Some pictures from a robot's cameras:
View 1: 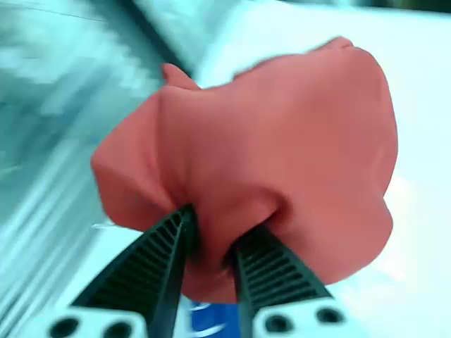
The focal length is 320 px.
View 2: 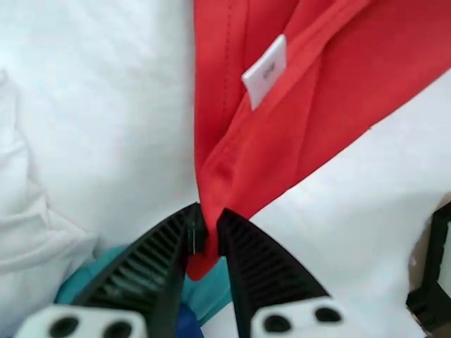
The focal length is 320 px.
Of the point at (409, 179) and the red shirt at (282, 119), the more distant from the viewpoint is the point at (409, 179).
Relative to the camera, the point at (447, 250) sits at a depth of 7.4in.
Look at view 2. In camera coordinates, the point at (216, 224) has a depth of 5.1in.
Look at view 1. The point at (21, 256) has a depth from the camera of 19.8in.
